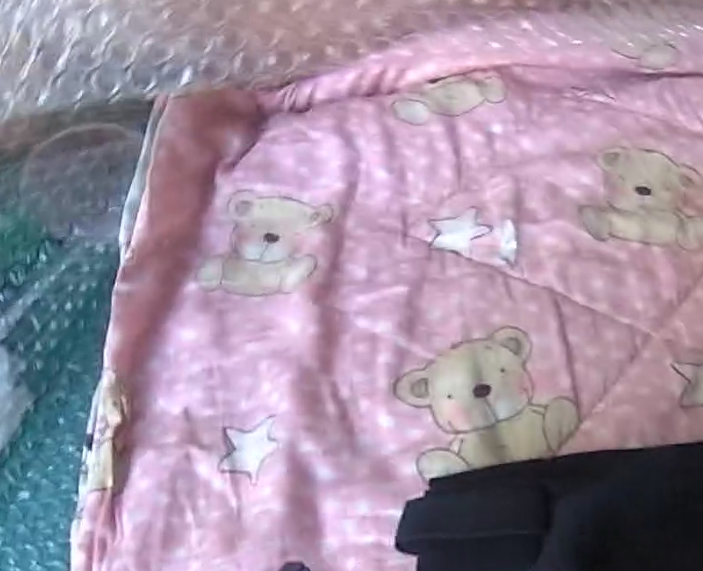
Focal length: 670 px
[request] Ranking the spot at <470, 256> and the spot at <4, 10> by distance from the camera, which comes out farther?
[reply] spot at <470, 256>
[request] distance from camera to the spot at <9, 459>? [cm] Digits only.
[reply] 28.1
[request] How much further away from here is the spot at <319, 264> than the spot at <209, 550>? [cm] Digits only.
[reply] 7.0
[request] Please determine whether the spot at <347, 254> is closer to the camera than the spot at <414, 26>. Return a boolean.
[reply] false
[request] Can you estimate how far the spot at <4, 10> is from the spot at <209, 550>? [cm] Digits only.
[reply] 19.8
